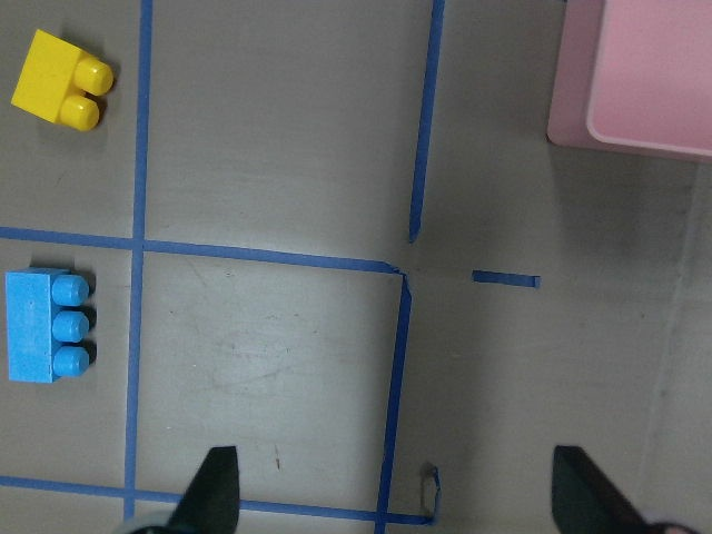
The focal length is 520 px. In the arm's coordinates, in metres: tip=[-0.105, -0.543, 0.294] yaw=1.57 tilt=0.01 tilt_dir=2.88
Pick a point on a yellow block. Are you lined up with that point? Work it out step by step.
Yellow block: at (60, 72)
Spot straight below the gripper: (374, 299)
Error right in the picture ≈ -0.244 m
Error up in the picture ≈ 0.192 m
Picture right, in the arm's axes = (cos(yaw), sin(yaw)) = (cos(1.57), sin(1.57)) = (0.001, 1.000)
Picture up, in the arm's axes = (-sin(yaw), cos(yaw)) = (-1.000, 0.001)
Move = error right × picture right + error up × picture up = -0.244 × (0.001, 1.000) + 0.192 × (-1.000, 0.001) = (-0.192, -0.244) m
New position = tip + move = (-0.105, -0.543) + (-0.192, -0.244) = (-0.297, -0.787) m
Length of the move = √((-0.192)² + (-0.244)²) = 0.310 m
Lined up (within 0.02 m)? 0.310 ≥ 0.02, so no
